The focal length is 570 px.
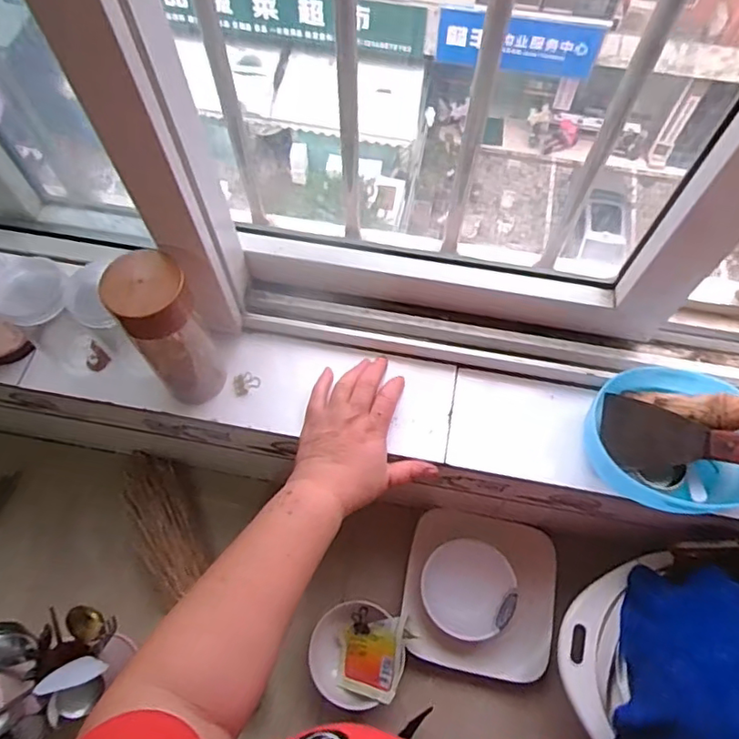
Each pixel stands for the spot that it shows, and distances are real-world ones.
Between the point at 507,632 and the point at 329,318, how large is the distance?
41.9cm

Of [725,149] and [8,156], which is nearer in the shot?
[725,149]

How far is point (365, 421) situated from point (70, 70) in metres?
0.356

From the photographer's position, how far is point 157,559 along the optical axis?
67.7 centimetres

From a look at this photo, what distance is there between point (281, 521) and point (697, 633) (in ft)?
1.240

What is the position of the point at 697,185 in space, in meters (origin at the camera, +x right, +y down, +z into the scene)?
(0.244, -0.137, 0.424)

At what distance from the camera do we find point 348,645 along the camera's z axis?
0.656 meters

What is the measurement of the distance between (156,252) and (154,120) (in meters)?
0.139

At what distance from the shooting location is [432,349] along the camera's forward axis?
61.9cm

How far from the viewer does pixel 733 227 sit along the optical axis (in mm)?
438

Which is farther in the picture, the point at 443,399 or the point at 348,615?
the point at 348,615

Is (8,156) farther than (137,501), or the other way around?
(137,501)

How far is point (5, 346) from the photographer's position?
57.4 centimetres

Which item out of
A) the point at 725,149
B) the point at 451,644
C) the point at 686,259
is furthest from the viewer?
the point at 451,644

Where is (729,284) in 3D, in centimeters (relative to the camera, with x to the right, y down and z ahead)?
(43.4, -10.3, 68.9)

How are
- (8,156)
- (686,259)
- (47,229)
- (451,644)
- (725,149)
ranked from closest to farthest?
(725,149), (686,259), (8,156), (47,229), (451,644)

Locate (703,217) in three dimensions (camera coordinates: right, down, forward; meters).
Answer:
(0.254, -0.116, 0.434)

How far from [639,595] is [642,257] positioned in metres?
0.332

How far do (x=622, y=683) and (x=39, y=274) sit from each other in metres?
0.659

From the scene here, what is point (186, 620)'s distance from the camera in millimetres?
412

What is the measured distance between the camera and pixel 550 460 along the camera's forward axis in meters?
0.565

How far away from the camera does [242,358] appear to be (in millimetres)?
604

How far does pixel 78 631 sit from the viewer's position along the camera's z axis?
1.926 feet
